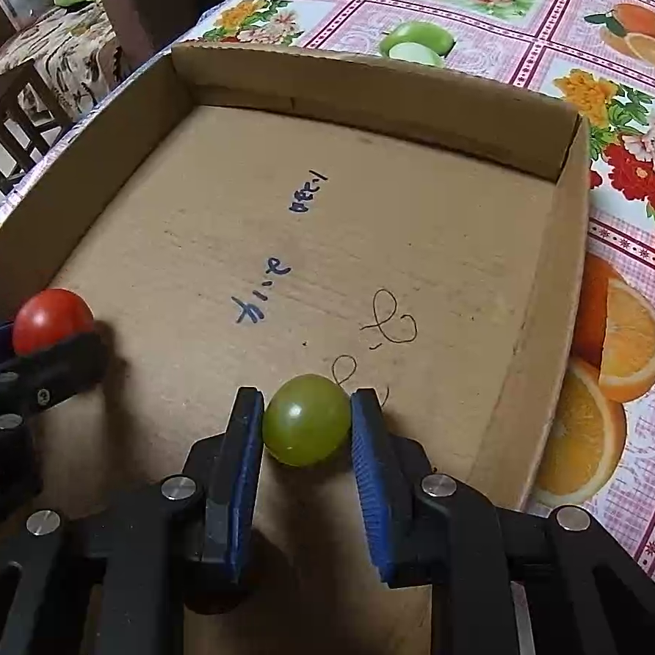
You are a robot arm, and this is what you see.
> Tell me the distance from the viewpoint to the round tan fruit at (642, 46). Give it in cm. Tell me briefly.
It's about 19.2 centimeters away.
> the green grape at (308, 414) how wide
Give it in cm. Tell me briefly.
About 2.5 centimeters, judging by the image.
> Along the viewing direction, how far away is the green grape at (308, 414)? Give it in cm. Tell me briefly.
Roughly 11.1 centimeters from the viewpoint.
